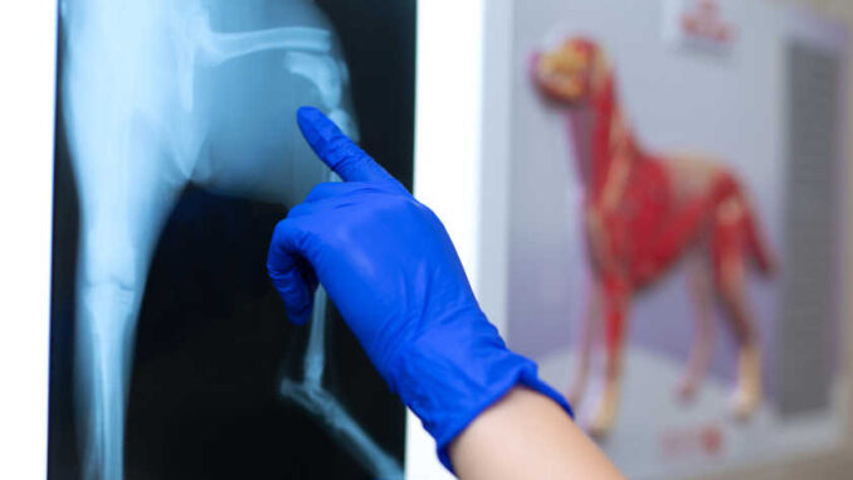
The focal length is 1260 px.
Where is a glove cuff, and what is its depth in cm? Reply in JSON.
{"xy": [461, 377], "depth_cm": 69.2}
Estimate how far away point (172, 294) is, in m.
0.794
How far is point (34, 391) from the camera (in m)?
0.751
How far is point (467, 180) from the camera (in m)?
0.907
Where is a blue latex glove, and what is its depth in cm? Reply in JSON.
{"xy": [395, 289], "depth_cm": 72.3}
